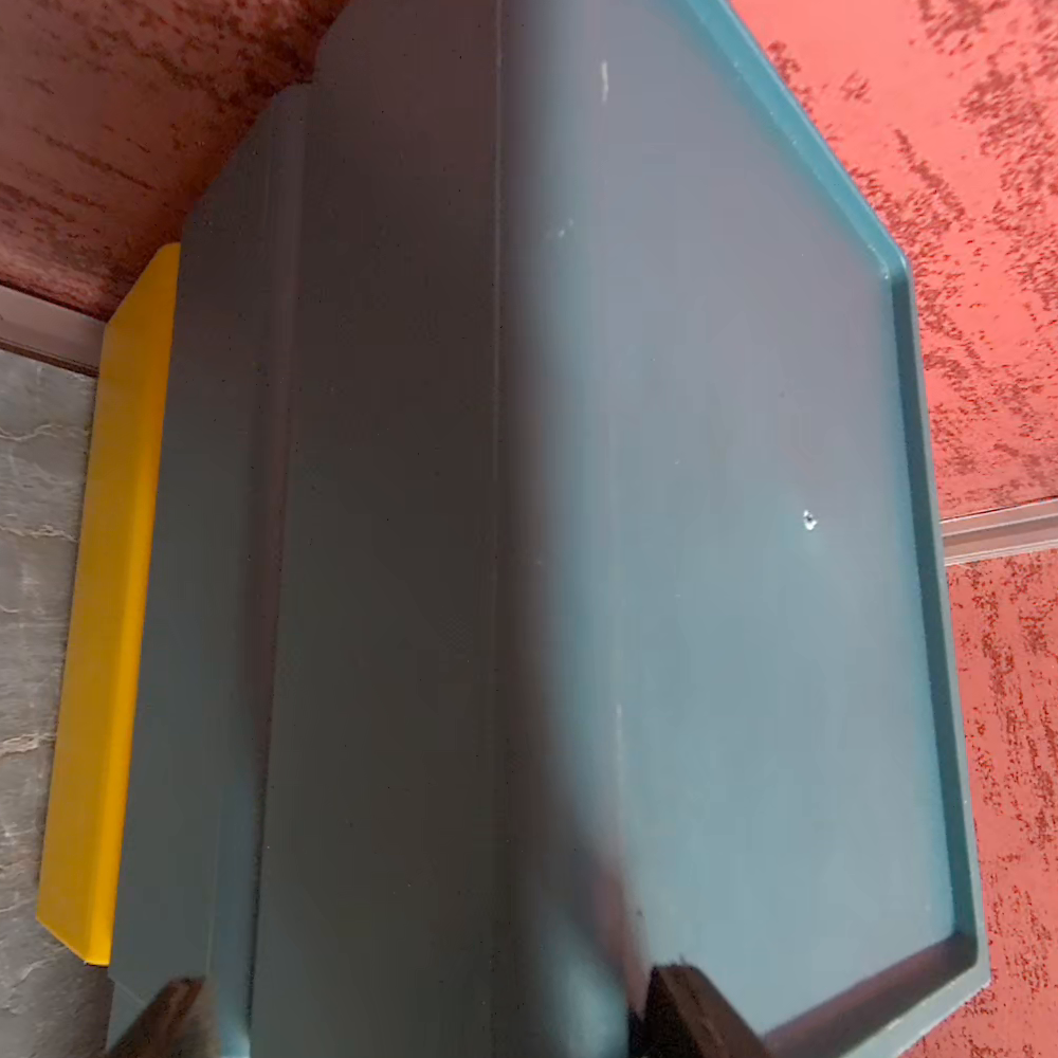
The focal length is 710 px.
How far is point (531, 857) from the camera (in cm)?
8.5
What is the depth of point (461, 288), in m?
0.110
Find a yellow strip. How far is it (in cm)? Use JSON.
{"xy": [111, 583], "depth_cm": 21.8}
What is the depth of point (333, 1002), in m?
0.108
